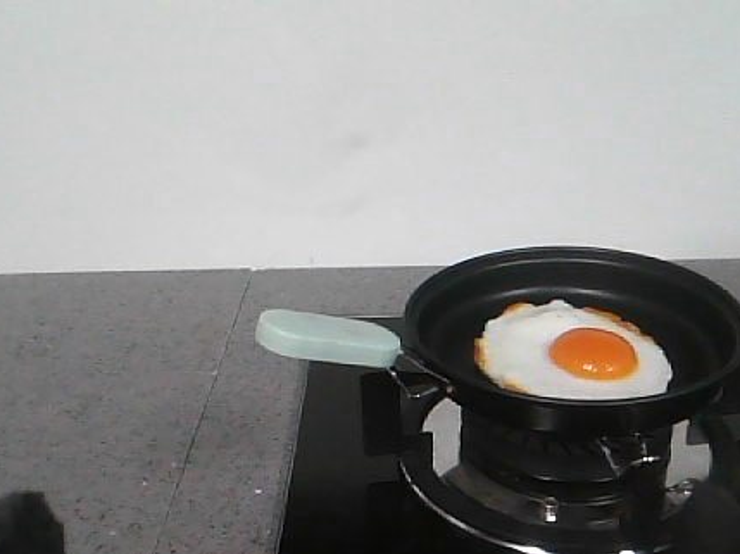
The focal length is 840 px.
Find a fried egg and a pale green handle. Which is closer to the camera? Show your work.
Fried egg: at (554, 349), depth ≈ 41.6 cm
Pale green handle: at (319, 337), depth ≈ 34.6 cm
Depths: 34.6 < 41.6
Closer to the camera: pale green handle
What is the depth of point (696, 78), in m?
0.628
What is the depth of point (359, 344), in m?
0.353
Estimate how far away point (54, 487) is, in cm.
45.8
